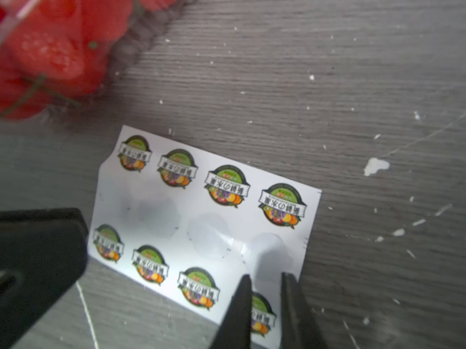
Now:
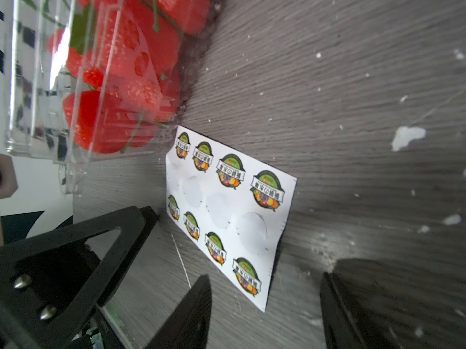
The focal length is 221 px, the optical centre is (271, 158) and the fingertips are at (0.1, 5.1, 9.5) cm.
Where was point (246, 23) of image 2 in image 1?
[234, 13]
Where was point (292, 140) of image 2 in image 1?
[273, 148]
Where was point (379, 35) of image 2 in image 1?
[366, 81]
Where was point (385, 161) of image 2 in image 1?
[358, 182]
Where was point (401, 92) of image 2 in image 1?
[376, 131]
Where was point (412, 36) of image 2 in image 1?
[389, 91]
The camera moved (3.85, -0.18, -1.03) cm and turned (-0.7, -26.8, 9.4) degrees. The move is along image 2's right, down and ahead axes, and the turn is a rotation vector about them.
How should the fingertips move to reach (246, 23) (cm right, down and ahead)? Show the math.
In image 1: (234, 13)
Lens distortion: small
With the camera's turn undone = (234, 13) rotated by (0.7, 26.8, -9.4) degrees = (315, 7)
Parallax in x = 315 − 246 = 69 px
Pixels from centre = 315 − 271 = 44 px
Depth = (focal length × move right − pixels from centre × move ahead) / parallax = (221 × 3.85 − 44 × (-1.03)) / 69 = (850.85 − (-45.32)) / 69 = 896.17 / 69 = 13.0 cm
Right of the camera ≈ -1.5 cm
Down from the camera ≈ -7.4 cm
Offset = (right, down, depth) − fingertips = (-1.5, -7.4, 13.0) − (0.1, 5.1, 9.5) = (-1.6, -12.5, 3.5) cm
Would the fingertips close on that exact spot? no
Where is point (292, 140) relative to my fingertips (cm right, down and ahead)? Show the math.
In image 1: (273, 148)
Lens distortion: small
With the camera's turn undone = (273, 148) rotated by (0.7, 26.8, -9.4) degrees = (382, 134)
Parallax in x = 382 − 292 = 90 px
Pixels from centre = 382 − 271 = 111 px
Depth = (focal length × move right − pixels from centre × move ahead) / parallax = (221 × 3.85 − 111 × (-1.03)) / 90 = (850.85 − (-114.33)) / 90 = 965.18 / 90 = 10.7 cm
Right of the camera = (x − centre x) × depth / focal length = (292 − 271) × 10.7 / 221 = 1.0 cm
Down from the camera = (y − centre y) × depth / focal length = (140 − 158) × 10.7 / 221 = -0.9 cm
Offset = (right, down, depth) − fingertips = (1.0, -0.9, 10.7) − (0.1, 5.1, 9.5) = (0.9, -6.0, 1.2) cm
Would the fingertips close on that exact spot? no
